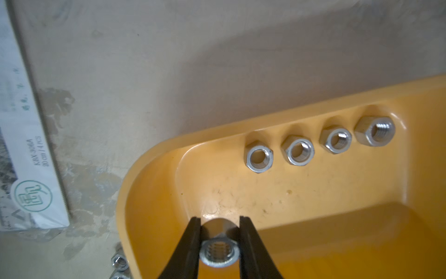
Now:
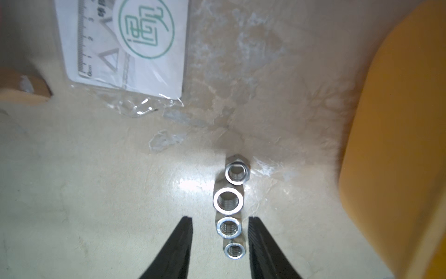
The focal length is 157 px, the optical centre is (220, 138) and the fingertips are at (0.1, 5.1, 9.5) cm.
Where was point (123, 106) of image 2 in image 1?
[38, 237]
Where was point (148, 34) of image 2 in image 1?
[35, 199]
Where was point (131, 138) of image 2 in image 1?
[49, 254]
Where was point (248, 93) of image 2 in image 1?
[113, 209]
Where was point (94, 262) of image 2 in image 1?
out of view
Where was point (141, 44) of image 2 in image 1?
[33, 205]
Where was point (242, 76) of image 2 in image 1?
[105, 200]
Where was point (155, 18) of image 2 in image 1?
[36, 190]
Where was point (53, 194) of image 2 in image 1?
out of view
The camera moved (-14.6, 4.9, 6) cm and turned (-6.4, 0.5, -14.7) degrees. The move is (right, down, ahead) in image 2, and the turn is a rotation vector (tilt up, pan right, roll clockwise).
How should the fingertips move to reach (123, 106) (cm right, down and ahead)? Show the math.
Same point in image 1: (38, 237)
Lens distortion: small
Corrected for the turn = (38, 237) rotated by (6.4, -0.5, 14.7) degrees = (27, 169)
Shift in x = 27 - 123 = -96 px
Pixels from centre = 27 - 220 = -193 px
Depth = (focal length · move right - pixels from centre · move ahead) / shift = (157 · (-14.6) - (-193) · 6) / (-96) = (-2292.2 - (-1158)) / (-96) = -1134.2 / (-96) = 11.8 cm
Right of the camera = (x - centre x) · depth / focal length = (123 - 220) · 11.8 / 157 = -7.3 cm
Down from the camera = (y - centre y) · depth / focal length = (106 - 138) · 11.8 / 157 = -2.4 cm
Offset = (right, down, depth) - fingertips = (-7.3, -2.4, 11.8) - (0.1, 5.1, 9.5) = (-7.4, -7.5, 2.3) cm
Is that point where the fingertips would close? no
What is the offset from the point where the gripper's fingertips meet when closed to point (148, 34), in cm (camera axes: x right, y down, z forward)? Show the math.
Same point in image 1: (35, 199)
Lens distortion: small
Corrected for the turn = (35, 199) rotated by (6.4, -0.5, 14.7) degrees = (28, 132)
Shift in x = 28 - 148 = -120 px
Pixels from centre = 28 - 220 = -192 px
Depth = (focal length · move right - pixels from centre · move ahead) / shift = (157 · (-14.6) - (-192) · 6) / (-120) = (-2292.2 - (-1152)) / (-120) = -1140.2 / (-120) = 9.5 cm
Right of the camera ≈ -4.4 cm
Down from the camera ≈ -5.9 cm
Offset = (right, down, depth) - fingertips = (-4.4, -5.9, 9.5) - (0.1, 5.1, 9.5) = (-4.5, -11.0, 0.0) cm
Is that point where the fingertips would close? no
